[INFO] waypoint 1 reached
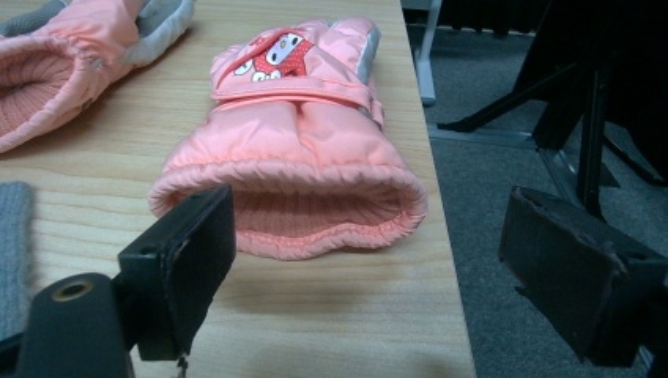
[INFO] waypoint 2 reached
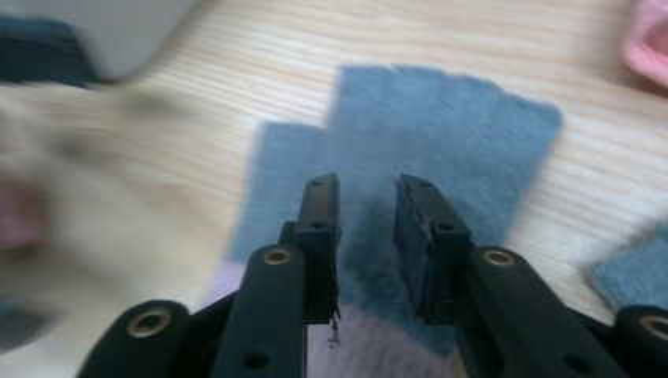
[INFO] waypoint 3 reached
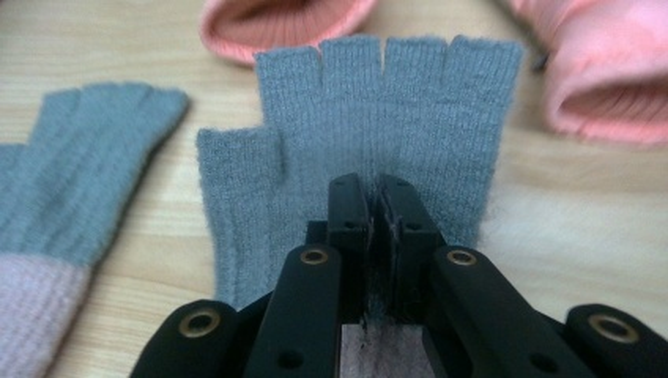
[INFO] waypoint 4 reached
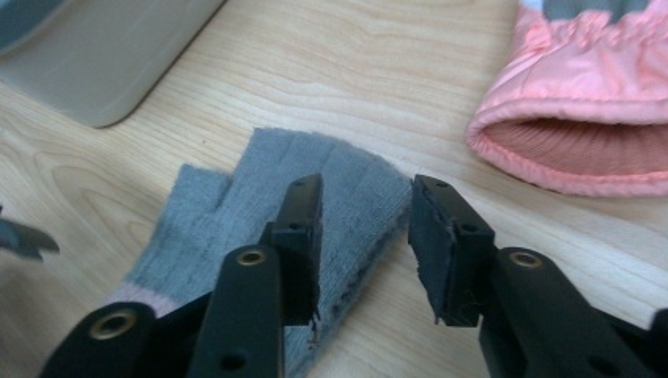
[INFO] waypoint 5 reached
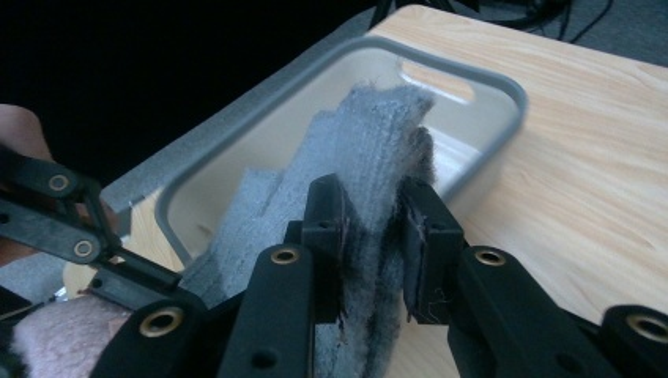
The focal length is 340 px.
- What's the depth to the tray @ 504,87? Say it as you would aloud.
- twenty-six centimetres
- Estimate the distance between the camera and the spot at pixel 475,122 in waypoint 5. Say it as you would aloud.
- thirty-one centimetres
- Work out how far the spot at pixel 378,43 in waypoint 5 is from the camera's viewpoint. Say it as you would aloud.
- thirty-four centimetres
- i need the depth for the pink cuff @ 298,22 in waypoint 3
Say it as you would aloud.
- eighteen centimetres
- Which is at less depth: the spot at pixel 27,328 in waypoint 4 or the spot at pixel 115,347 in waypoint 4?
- the spot at pixel 115,347 in waypoint 4
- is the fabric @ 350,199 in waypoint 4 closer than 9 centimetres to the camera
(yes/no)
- no
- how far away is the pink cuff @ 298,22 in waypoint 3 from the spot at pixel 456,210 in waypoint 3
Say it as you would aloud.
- thirteen centimetres
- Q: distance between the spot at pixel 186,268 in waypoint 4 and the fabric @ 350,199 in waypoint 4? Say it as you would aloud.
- nine centimetres
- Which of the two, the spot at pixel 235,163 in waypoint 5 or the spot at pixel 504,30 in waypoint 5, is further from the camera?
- the spot at pixel 504,30 in waypoint 5
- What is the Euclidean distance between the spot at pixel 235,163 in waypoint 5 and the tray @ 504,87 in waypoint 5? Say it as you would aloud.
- twenty-four centimetres
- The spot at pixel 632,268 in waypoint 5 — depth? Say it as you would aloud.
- twenty-four centimetres
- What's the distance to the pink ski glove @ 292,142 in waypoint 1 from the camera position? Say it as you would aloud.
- twelve centimetres
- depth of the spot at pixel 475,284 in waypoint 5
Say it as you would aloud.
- six centimetres
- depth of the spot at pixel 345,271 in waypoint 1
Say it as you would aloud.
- fourteen centimetres
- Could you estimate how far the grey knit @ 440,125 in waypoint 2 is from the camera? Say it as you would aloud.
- twelve centimetres
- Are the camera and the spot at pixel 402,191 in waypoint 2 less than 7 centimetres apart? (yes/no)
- no
